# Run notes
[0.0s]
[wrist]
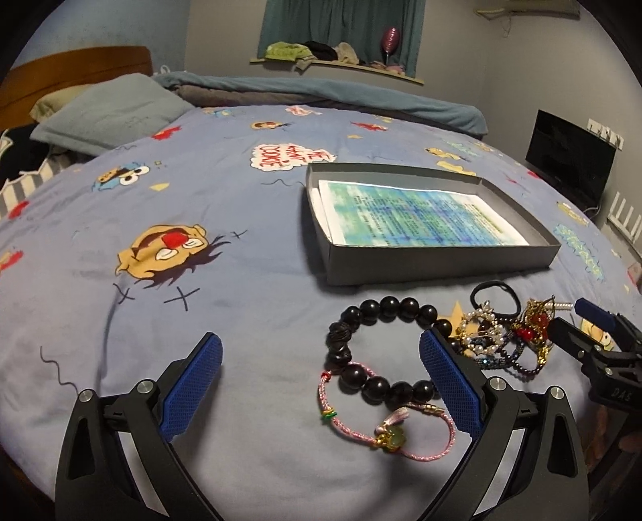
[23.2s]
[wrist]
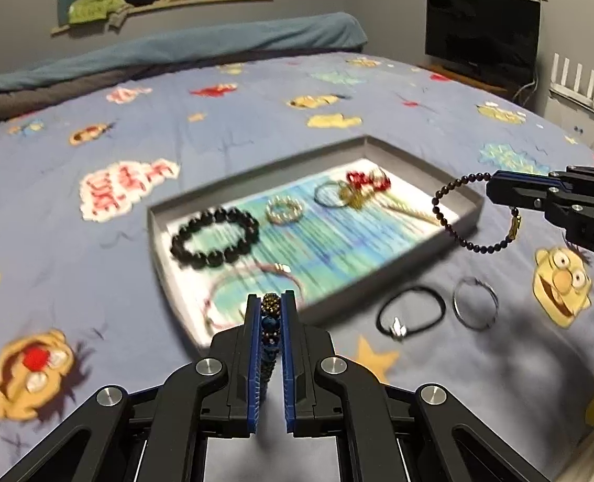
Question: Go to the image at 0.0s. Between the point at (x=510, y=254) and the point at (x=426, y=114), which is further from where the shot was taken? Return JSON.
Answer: {"value": "point at (x=426, y=114)"}

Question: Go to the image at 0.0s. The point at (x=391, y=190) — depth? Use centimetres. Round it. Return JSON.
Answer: {"value_cm": 33}

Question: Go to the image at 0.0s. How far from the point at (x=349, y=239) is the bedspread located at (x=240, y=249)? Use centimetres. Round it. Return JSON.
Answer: {"value_cm": 10}

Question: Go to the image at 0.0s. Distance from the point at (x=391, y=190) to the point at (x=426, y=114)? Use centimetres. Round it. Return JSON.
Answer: {"value_cm": 104}

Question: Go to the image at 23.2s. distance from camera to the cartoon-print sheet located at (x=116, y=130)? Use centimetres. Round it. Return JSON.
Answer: {"value_cm": 57}

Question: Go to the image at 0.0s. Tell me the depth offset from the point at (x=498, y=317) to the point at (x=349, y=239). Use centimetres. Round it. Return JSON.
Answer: {"value_cm": 6}

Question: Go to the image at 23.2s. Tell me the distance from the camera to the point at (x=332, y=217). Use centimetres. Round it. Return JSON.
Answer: {"value_cm": 33}

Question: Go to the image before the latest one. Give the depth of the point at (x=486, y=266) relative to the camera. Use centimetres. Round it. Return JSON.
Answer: {"value_cm": 19}

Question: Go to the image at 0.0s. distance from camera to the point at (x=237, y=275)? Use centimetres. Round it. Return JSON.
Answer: {"value_cm": 18}

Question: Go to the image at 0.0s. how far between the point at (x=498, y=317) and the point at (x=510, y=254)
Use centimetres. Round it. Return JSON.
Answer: {"value_cm": 6}

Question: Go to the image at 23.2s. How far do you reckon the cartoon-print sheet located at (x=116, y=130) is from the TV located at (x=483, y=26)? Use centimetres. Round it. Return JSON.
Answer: {"value_cm": 169}

